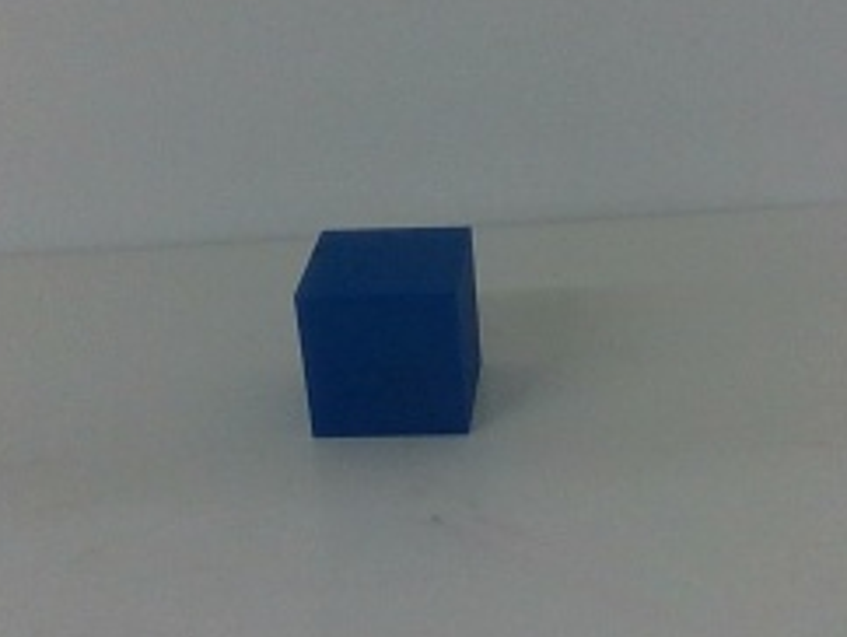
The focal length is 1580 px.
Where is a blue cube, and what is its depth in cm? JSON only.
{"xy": [390, 327], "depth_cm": 47.4}
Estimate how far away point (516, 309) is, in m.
0.58
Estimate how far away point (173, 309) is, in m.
0.60
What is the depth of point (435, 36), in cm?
62.5
